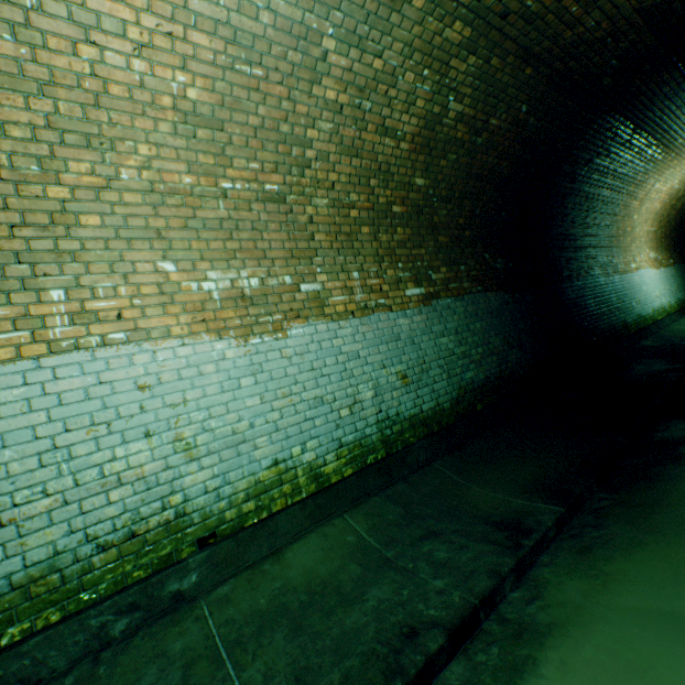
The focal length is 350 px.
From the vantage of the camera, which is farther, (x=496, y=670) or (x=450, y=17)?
(x=450, y=17)

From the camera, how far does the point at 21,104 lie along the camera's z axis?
2.33 m

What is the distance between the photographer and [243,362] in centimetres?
322

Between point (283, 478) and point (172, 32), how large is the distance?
364 cm

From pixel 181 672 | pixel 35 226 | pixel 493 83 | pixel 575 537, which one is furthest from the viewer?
pixel 493 83

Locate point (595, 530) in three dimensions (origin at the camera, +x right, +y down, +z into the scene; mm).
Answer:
(1923, 1429, 2691)

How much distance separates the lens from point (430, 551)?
2.74m

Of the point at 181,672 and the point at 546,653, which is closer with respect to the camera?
the point at 546,653

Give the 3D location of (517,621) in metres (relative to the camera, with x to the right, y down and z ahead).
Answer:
(1.02, 1.62, 2.06)

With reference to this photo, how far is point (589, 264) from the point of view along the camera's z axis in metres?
8.66

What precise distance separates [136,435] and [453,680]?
2.48 m

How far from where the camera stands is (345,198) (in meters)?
4.11

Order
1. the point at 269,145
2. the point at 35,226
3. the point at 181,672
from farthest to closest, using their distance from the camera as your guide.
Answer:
1. the point at 269,145
2. the point at 35,226
3. the point at 181,672

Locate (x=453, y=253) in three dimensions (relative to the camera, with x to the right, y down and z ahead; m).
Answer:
(1.70, -1.37, 5.42)

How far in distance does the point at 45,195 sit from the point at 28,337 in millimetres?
1026

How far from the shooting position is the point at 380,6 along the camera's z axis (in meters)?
3.18

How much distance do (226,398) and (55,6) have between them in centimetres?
286

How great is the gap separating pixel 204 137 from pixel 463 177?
3825mm

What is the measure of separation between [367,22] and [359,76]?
0.42m

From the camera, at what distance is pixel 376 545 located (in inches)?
113

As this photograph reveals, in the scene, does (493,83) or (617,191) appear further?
(617,191)

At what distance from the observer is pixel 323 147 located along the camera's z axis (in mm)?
3747

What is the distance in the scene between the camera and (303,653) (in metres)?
2.05
